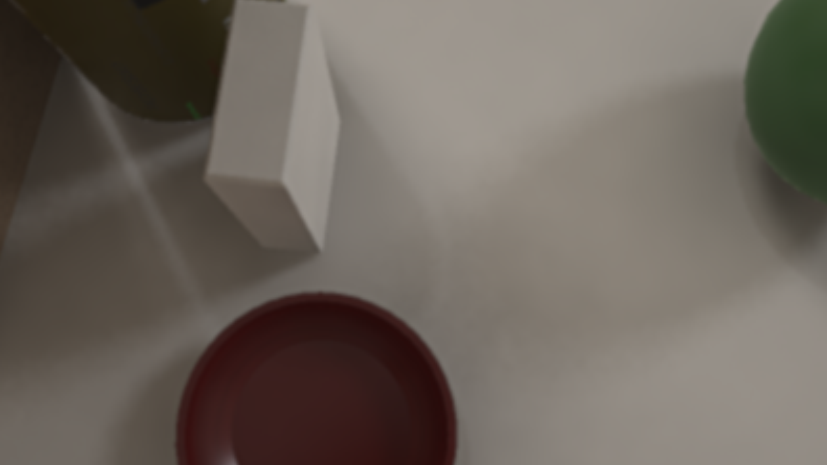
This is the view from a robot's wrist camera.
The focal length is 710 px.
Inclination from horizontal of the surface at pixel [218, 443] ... 42 degrees
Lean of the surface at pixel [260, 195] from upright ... 0 degrees
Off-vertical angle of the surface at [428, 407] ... 43 degrees
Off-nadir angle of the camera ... 14 degrees
